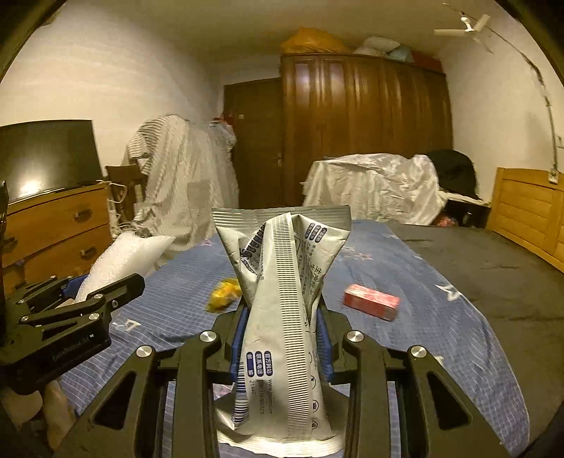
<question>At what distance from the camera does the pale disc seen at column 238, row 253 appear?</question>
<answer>no pale disc in this image</answer>
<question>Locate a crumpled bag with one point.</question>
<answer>column 282, row 299</answer>
